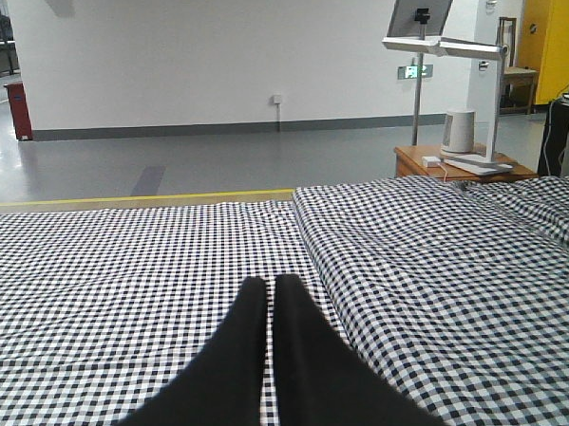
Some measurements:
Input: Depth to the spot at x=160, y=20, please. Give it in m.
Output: roughly 4.209 m
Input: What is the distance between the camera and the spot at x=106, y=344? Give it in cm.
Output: roughly 82.9 cm
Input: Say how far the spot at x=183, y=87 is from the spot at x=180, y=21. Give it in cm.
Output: roughly 60.2 cm
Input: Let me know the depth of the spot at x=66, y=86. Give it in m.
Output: roughly 4.352 m
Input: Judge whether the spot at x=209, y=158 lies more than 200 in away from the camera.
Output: no
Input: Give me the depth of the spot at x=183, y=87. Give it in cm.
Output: roughly 447.1 cm
